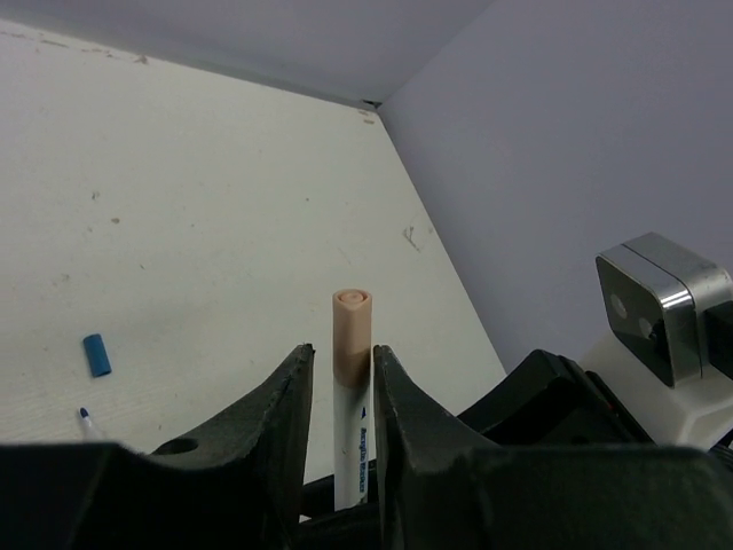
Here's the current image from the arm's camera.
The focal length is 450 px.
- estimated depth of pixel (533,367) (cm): 18.2
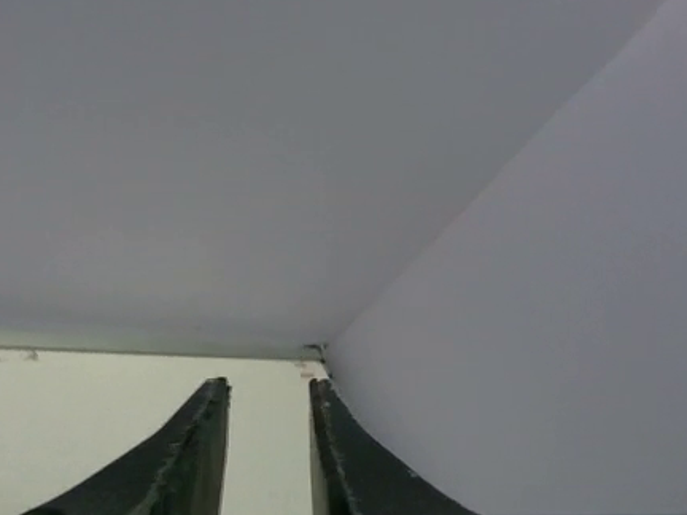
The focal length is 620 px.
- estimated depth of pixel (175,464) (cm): 8.9
